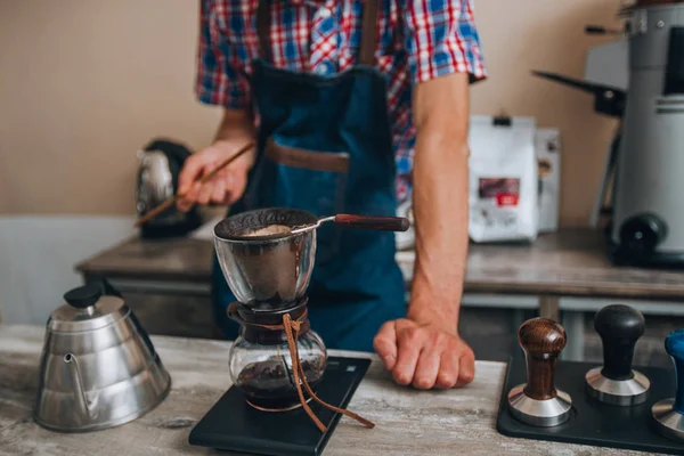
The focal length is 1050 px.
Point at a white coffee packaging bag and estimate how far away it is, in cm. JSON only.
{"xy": [503, 180], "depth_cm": 180.4}
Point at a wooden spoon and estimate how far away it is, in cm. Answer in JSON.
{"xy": [201, 181], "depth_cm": 135.3}
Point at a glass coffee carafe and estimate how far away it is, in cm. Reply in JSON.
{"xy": [269, 302], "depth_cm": 100.2}
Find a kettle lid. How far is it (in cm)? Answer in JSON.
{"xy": [87, 310], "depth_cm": 105.3}
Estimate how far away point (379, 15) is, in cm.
135.3
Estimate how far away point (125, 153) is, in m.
2.220
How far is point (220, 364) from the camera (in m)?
1.164
